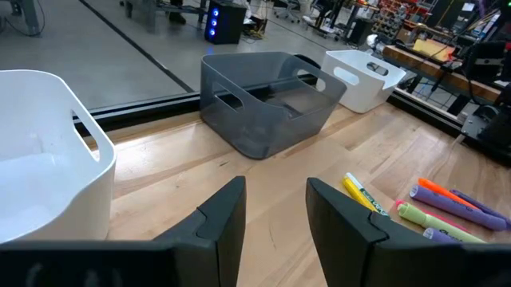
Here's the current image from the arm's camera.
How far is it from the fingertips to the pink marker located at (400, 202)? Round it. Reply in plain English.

That's about 29cm.

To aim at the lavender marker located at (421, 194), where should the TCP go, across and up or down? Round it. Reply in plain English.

The offset is 21cm right and 12cm down.

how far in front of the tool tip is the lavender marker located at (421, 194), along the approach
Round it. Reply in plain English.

That'd be 20cm.

